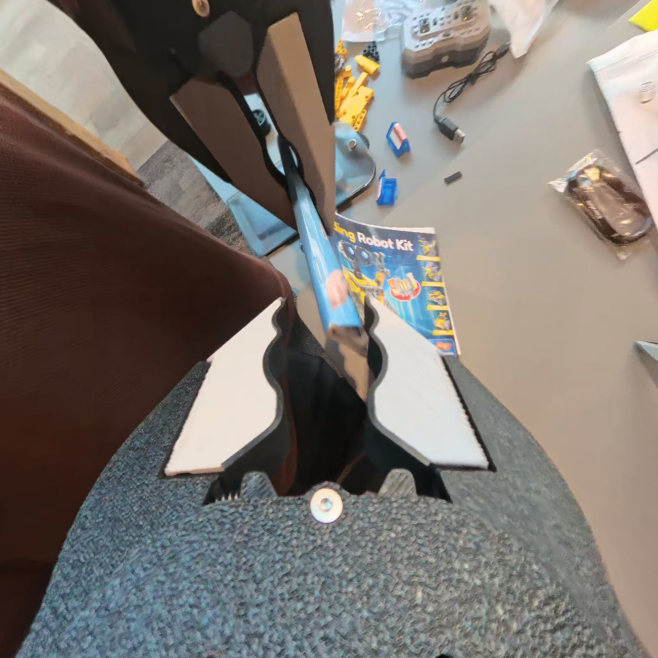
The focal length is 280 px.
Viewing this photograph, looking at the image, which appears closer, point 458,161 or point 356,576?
point 356,576

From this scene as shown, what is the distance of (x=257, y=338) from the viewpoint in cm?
10.4

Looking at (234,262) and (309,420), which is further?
(309,420)

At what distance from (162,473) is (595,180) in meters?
0.357

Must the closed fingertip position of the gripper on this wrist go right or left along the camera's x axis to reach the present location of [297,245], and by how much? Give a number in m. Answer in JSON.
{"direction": "left", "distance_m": 0.045}

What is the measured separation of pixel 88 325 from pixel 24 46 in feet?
9.523

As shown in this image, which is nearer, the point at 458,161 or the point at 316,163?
the point at 316,163

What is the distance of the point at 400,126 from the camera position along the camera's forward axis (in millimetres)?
353

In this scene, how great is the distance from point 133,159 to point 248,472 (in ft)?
6.103

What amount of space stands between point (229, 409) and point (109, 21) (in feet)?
0.481

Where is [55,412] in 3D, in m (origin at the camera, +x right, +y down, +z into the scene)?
(-0.122, 0.037, 0.123)

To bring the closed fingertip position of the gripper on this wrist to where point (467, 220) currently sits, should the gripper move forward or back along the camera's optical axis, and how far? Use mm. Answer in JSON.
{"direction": "forward", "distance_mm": 114}

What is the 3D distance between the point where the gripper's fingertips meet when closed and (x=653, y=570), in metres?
0.318

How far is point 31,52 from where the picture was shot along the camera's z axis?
1.671m

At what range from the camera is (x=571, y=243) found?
0.243 m

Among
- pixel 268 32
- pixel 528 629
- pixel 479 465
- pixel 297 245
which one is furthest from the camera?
pixel 297 245

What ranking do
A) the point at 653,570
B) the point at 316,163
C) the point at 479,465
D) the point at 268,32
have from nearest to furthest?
1. the point at 479,465
2. the point at 268,32
3. the point at 316,163
4. the point at 653,570

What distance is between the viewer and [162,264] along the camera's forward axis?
0.188 meters

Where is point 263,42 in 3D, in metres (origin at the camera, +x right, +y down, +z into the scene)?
(-0.027, -0.117, 0.112)

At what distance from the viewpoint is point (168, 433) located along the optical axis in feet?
0.226

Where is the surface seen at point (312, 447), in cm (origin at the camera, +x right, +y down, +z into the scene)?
(-2.0, 14.2, 33.2)

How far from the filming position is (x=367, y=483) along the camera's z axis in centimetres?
39.0

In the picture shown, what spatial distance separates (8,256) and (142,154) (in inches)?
67.21

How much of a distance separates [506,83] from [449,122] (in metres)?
0.089

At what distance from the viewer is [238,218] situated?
1.359 ft

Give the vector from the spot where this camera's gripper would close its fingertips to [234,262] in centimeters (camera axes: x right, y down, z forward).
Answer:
(-9.1, -5.0, 11.2)

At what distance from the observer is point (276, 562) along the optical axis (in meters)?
0.044
